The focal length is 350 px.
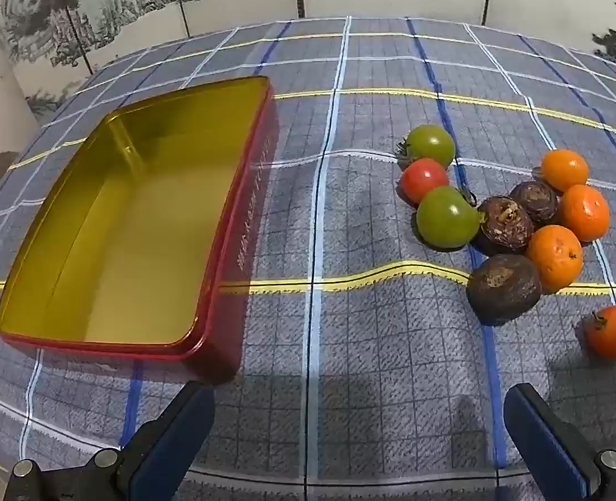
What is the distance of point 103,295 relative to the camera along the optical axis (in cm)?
21.3

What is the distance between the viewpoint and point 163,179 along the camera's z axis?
27.7 centimetres

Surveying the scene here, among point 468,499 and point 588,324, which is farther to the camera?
point 588,324

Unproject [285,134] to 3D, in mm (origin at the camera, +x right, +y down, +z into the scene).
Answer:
(-22, -101, 290)

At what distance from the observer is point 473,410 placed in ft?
0.45

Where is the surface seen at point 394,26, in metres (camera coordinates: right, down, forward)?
(0.126, -0.376, 0.471)

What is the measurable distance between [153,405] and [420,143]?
0.767 feet

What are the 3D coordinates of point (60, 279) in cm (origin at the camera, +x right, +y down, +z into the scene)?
(-20.5, 1.7, 23.0)

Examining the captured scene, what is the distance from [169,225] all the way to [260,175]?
7.7cm

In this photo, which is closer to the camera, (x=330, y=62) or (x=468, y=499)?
(x=468, y=499)

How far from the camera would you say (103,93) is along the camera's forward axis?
0.47 metres

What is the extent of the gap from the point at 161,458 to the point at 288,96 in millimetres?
337

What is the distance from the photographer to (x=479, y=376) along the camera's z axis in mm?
146

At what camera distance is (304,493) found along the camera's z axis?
0.418 feet

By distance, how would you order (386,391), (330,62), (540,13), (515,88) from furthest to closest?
(540,13)
(330,62)
(515,88)
(386,391)

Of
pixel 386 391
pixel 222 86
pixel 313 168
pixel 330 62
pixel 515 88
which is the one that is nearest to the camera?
pixel 386 391

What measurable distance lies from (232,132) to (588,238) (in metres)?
0.30

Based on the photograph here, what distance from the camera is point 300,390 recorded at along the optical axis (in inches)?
6.30

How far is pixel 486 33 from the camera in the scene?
0.45 metres

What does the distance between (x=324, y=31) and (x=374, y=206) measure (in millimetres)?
405

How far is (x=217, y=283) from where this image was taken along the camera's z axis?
151 millimetres

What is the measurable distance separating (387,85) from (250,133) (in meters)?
0.20

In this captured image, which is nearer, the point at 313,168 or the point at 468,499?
the point at 468,499
